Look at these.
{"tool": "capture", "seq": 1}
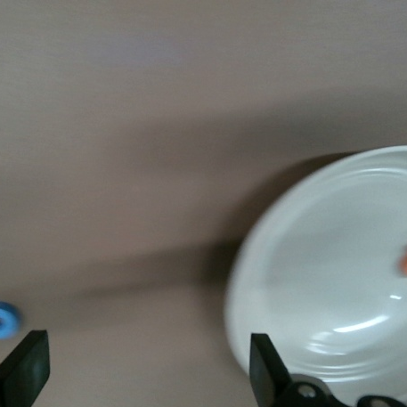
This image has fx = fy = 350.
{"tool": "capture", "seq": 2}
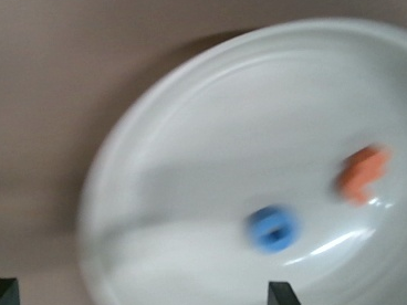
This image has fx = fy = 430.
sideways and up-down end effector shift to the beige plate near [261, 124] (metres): right 0.052, up 0.060
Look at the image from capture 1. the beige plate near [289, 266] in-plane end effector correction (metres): right 0.090, up 0.016
